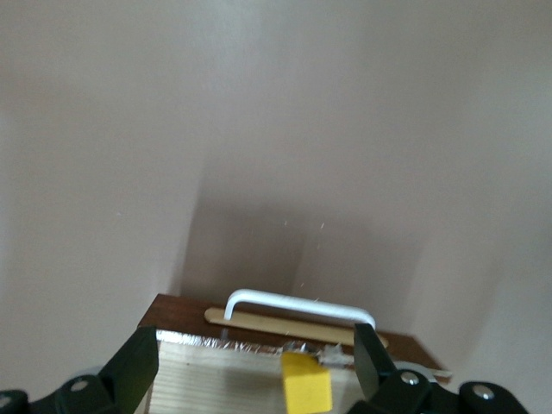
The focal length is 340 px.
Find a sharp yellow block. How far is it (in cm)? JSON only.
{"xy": [307, 381], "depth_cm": 34.9}
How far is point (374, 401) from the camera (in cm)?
9.1
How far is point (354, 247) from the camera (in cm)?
50.9
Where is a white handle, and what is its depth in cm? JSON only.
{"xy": [244, 295], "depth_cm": 35.2}
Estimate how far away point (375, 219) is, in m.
0.502
